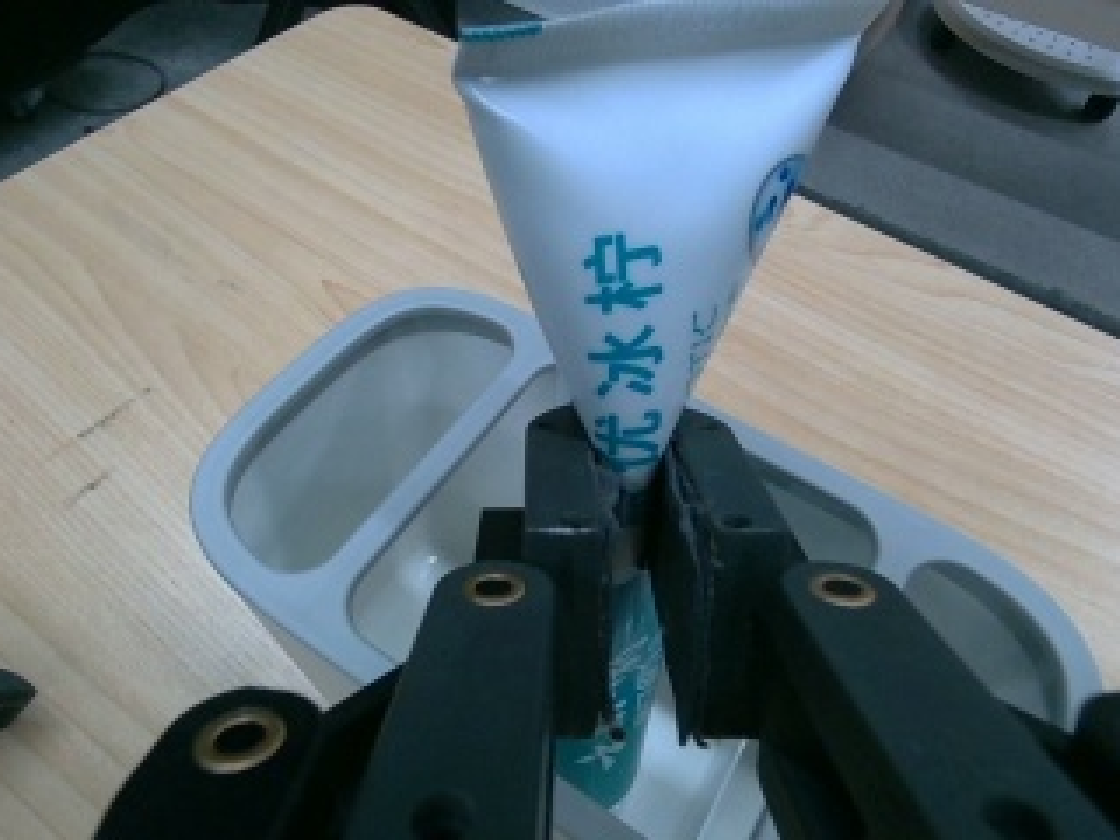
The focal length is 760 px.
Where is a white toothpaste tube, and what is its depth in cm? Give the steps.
Pixel: (645, 103)
Opposite edges: (471, 112), (762, 248)
Size in the image = √((762 − 471)² + (248 − 112)²) = 321 px
Actual size ≈ 3.2 cm
Depth = focal length × actual size ÷ size in the image = 760 × 3.2 ÷ 321 = 7.6 cm
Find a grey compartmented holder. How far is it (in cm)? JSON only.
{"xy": [358, 463], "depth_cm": 17.6}
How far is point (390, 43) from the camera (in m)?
0.425
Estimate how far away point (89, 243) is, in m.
0.322
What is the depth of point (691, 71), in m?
0.069
